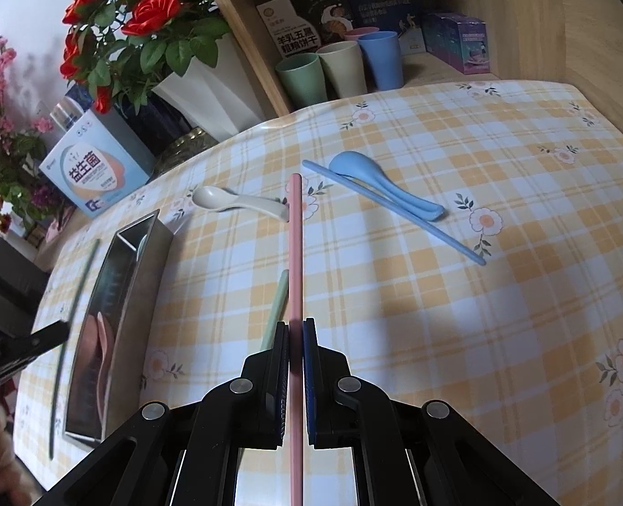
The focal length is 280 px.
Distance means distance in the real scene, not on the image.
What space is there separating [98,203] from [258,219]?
1.933ft

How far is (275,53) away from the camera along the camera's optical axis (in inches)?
16.34

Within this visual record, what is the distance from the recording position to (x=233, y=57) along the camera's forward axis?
330 millimetres

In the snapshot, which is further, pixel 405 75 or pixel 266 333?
pixel 405 75

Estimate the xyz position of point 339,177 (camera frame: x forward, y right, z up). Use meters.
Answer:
(0.277, 0.029, 0.076)

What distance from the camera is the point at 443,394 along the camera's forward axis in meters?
0.143

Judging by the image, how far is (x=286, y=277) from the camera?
23.4cm

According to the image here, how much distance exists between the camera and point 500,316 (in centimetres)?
15.6

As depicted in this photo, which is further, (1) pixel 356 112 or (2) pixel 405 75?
(2) pixel 405 75

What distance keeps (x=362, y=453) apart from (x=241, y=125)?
46.5 cm

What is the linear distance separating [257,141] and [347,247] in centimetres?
23.9

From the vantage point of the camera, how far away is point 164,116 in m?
0.571

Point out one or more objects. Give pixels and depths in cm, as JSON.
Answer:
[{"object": "blue chopstick", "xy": [430, 228], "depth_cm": 21.2}, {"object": "blue spoon", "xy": [376, 178], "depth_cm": 25.5}, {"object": "white spoon", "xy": [235, 201], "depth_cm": 29.8}, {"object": "pink chopstick", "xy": [296, 244], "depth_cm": 15.4}]

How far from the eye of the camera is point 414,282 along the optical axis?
194 mm

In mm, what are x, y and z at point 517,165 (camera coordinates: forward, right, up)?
(221, 212, 91)

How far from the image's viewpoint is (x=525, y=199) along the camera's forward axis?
19.8 cm

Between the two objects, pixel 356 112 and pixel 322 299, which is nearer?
pixel 322 299
